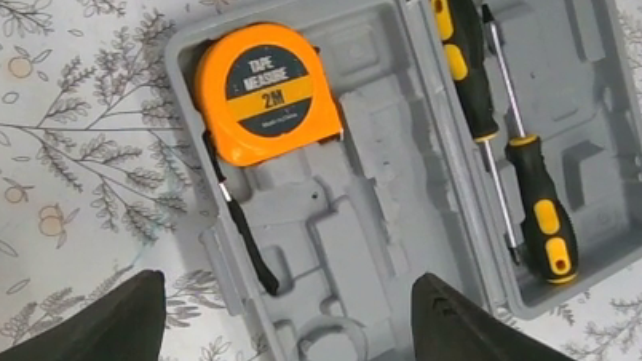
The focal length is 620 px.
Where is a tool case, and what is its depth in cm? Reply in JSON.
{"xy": [384, 205], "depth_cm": 31.2}
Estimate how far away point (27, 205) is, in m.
0.268
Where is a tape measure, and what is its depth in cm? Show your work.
Position in the image: (267, 103)
Edges: (240, 28), (283, 152)
Apparent size = √((283 − 240)² + (152 − 28)²) = 131 px
Physical size ≈ 5.7 cm
Distance = focal length × physical size ÷ apparent size = 620 × 5.7 ÷ 131 = 27.0 cm
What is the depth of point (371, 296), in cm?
31.0
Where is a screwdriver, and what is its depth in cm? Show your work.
Position in the image: (550, 238)
Edges: (483, 5), (562, 283)
Apparent size = √((562 − 483)² + (283 − 5)²) = 289 px
Physical size ≈ 15.7 cm
Distance = focal length × physical size ÷ apparent size = 620 × 15.7 ÷ 289 = 33.7 cm
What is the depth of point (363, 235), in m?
0.305
